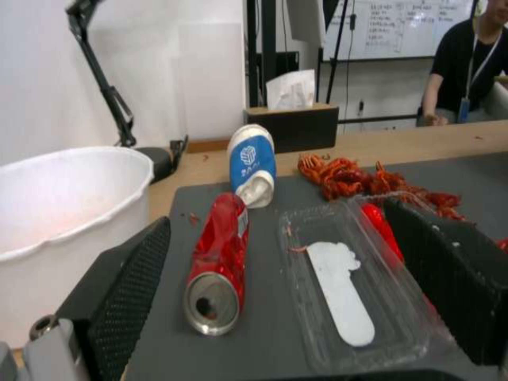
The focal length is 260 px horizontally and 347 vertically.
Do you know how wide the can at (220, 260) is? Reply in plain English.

55 mm

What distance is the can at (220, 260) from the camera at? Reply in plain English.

248 mm or so.

